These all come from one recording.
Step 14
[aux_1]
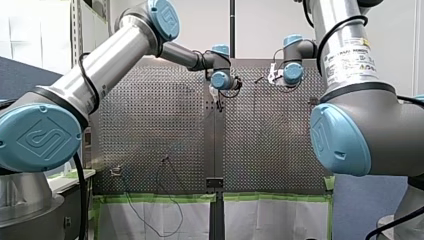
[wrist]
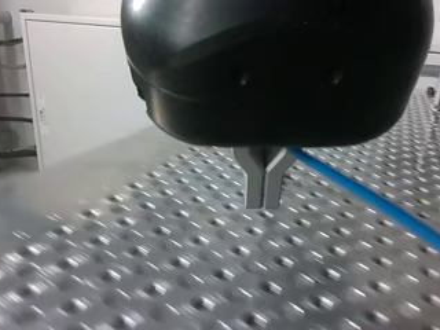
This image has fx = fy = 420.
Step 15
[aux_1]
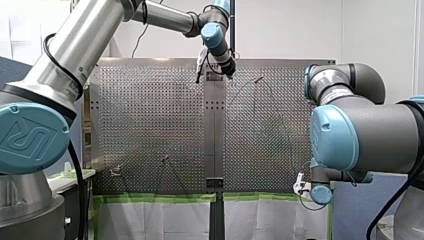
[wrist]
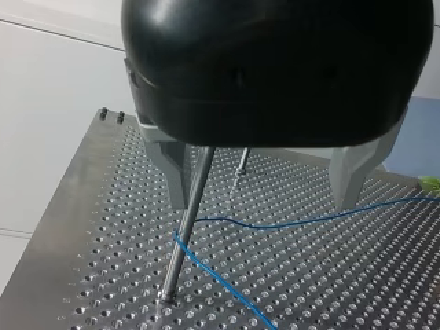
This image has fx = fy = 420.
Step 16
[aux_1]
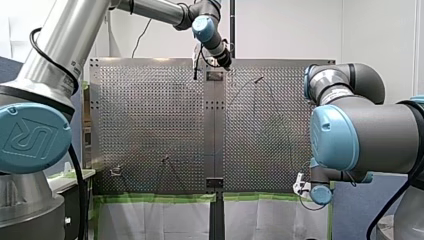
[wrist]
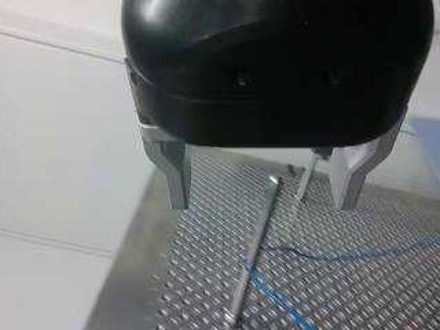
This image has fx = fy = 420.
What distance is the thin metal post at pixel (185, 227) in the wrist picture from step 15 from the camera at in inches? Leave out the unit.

13.7

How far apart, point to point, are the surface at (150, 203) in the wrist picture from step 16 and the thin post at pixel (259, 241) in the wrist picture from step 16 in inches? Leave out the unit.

9.7

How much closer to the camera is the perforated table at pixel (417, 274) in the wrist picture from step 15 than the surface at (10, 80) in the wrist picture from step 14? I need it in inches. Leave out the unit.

51.0

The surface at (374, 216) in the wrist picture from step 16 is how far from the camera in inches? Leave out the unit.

28.2

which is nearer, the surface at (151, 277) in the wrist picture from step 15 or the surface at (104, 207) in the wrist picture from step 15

surface at (151, 277) in the wrist picture from step 15

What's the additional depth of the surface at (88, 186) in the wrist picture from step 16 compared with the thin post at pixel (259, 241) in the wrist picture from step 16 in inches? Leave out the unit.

40.6

